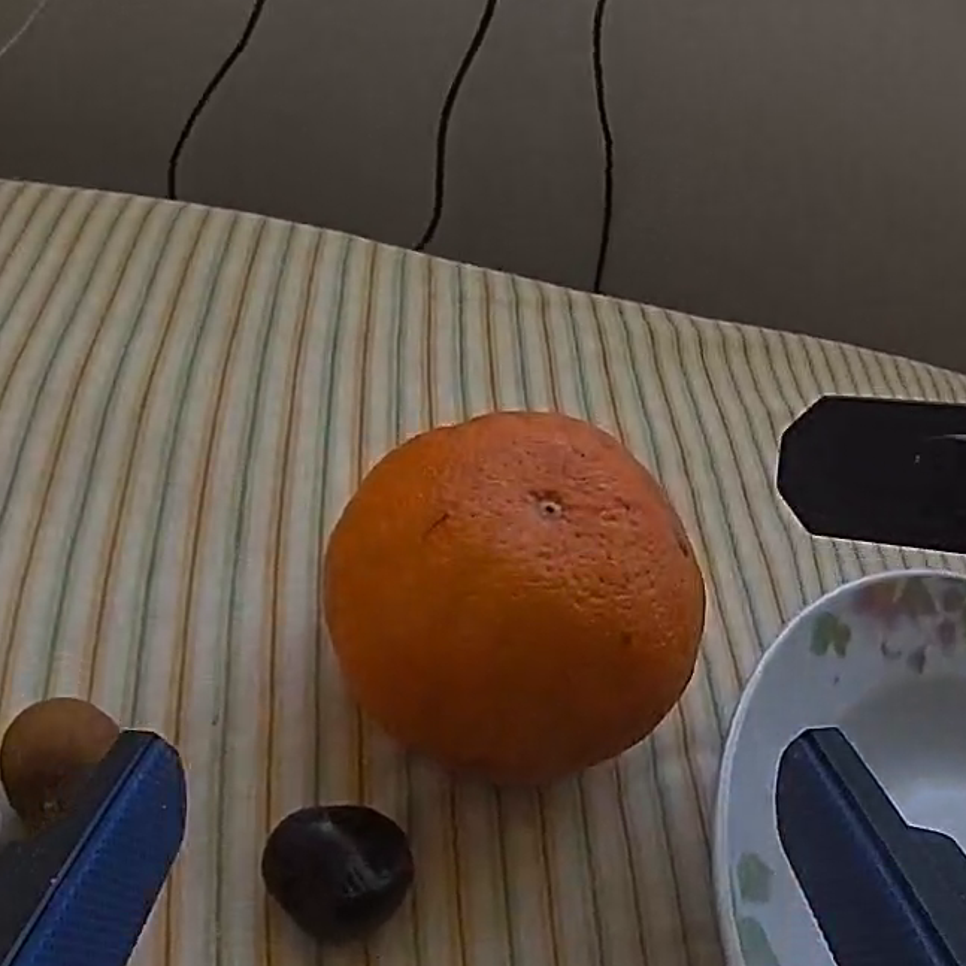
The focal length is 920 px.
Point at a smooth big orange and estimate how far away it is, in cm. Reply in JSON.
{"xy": [514, 597], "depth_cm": 14.8}
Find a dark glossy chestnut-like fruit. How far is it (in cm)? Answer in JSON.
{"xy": [332, 860], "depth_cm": 14.3}
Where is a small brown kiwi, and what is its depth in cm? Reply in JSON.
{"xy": [57, 739], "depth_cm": 13.9}
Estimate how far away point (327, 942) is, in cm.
14.8
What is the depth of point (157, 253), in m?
0.257
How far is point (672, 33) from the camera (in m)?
0.382
